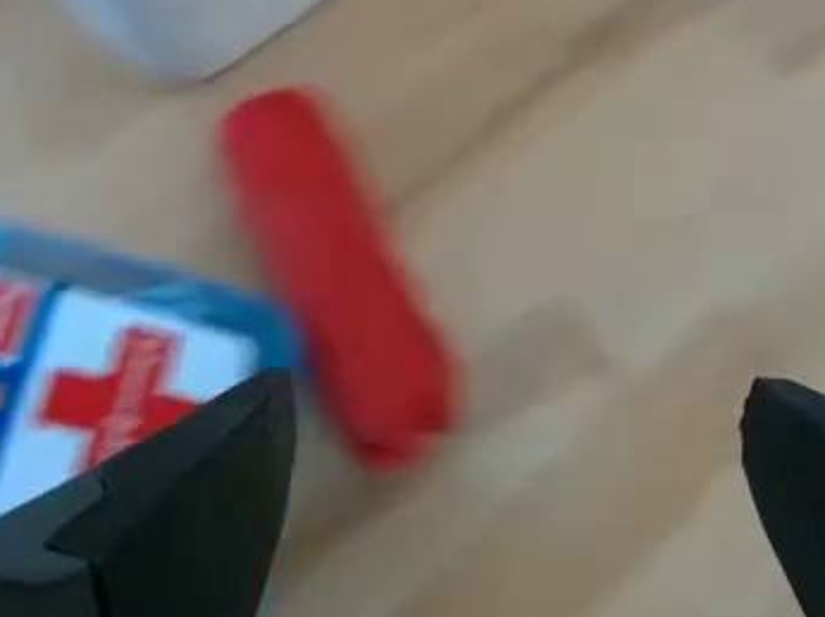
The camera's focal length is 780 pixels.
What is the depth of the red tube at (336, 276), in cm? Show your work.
Actual size ≈ 3.7 cm
Endpoints: (281, 304), (395, 248)
Size in the image = √((395 − 281)² + (304 − 248)²) = 127 px
Depth = focal length × actual size ÷ size in the image = 780 × 3.7 ÷ 127 = 22.7 cm
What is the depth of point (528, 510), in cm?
25.2
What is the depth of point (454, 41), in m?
0.284
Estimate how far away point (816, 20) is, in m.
0.311
